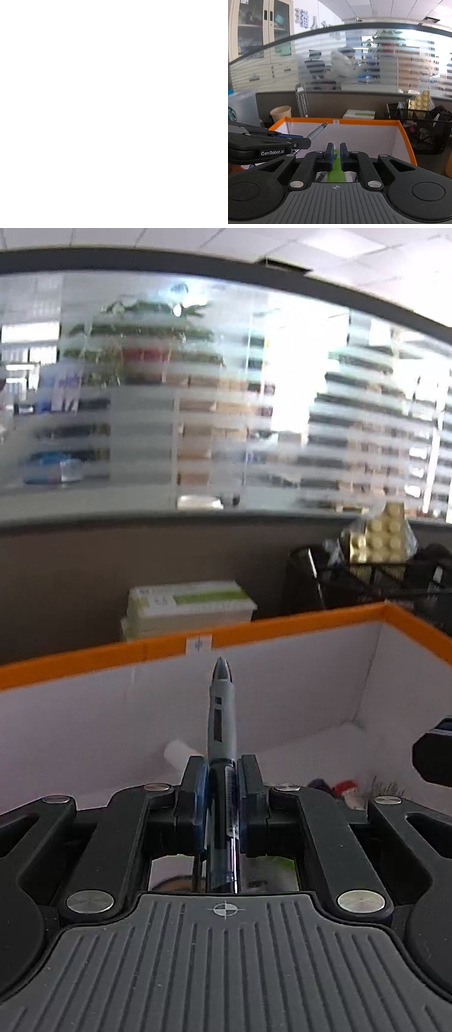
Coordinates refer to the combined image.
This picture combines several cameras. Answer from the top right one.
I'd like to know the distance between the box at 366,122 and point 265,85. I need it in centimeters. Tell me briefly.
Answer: About 50.0cm, straight-line.
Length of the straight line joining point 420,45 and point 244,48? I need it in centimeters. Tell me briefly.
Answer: About 109.4cm apart.
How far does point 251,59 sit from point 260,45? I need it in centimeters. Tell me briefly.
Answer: I get 52.7cm.
